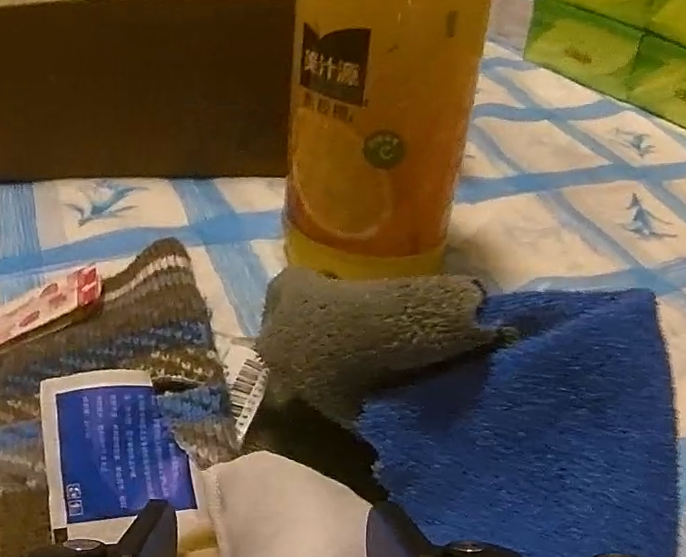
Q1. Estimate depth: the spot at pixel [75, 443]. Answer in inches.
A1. About 7.2 in.

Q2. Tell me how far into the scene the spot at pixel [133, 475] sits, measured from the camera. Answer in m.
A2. Around 0.182 m.

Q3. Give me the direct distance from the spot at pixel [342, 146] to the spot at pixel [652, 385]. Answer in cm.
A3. I'd say 17.2 cm.

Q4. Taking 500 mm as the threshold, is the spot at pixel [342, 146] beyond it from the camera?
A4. No

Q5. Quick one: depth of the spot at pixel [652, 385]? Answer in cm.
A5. Estimated at 17.1 cm.

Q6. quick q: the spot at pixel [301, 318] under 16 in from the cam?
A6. Yes

